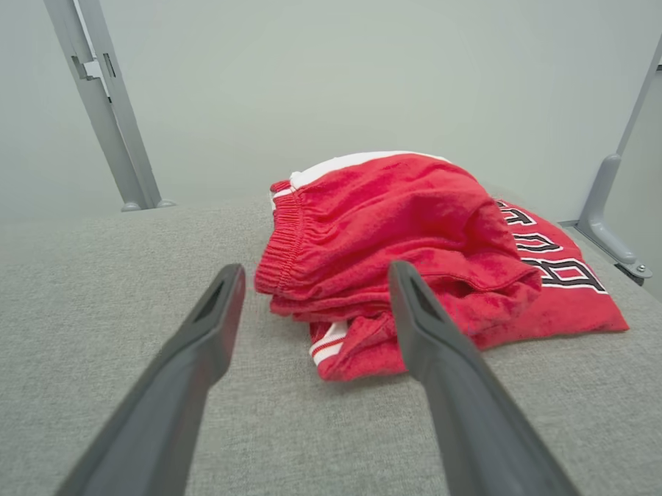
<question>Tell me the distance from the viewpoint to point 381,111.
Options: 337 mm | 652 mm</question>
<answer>652 mm</answer>
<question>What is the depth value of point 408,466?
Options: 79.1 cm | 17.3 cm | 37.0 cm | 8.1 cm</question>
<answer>17.3 cm</answer>
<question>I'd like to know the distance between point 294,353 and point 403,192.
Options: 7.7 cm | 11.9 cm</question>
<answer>11.9 cm</answer>
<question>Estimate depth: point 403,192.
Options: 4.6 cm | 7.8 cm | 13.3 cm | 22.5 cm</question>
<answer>22.5 cm</answer>
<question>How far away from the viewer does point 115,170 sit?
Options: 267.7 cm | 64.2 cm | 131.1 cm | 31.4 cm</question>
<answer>64.2 cm</answer>
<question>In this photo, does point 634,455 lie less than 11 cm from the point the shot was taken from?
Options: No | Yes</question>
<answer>No</answer>
